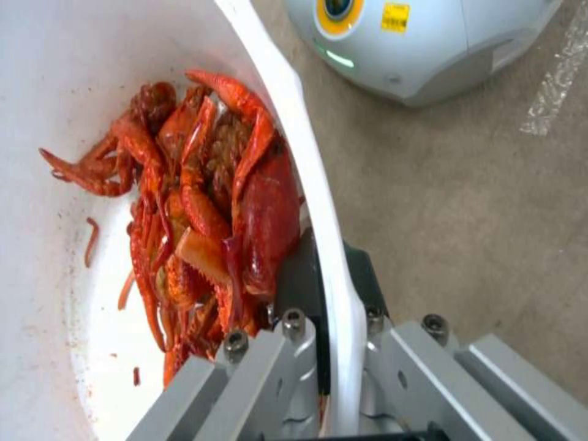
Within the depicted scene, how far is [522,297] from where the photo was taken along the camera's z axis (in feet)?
1.918

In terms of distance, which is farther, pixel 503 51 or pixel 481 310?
pixel 481 310

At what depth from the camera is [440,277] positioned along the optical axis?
2.128 feet

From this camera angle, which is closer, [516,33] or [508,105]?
[516,33]

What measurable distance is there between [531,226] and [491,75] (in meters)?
0.232

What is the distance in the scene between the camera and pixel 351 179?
0.728 metres

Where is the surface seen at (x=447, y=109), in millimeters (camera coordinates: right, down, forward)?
(323, -177, 628)

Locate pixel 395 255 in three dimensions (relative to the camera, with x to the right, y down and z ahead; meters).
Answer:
(0.232, 0.060, 0.688)

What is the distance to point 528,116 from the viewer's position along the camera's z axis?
1.865 feet

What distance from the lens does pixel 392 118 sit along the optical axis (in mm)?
679

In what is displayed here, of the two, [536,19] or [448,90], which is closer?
[536,19]

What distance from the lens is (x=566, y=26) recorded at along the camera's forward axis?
539mm

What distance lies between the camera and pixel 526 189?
0.575 m

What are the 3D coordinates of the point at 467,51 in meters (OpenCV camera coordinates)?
(0.265, -0.196, 0.455)

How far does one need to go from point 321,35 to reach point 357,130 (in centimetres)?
23.3

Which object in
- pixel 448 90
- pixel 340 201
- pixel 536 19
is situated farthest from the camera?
pixel 340 201

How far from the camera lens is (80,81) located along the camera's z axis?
166 mm

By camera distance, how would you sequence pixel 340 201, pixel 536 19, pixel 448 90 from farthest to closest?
pixel 340 201
pixel 448 90
pixel 536 19

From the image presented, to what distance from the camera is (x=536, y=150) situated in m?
0.566

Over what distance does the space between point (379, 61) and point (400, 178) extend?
236 millimetres

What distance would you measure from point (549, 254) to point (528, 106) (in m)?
0.216

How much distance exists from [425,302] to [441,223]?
0.445 feet

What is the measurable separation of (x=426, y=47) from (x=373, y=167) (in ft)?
0.862
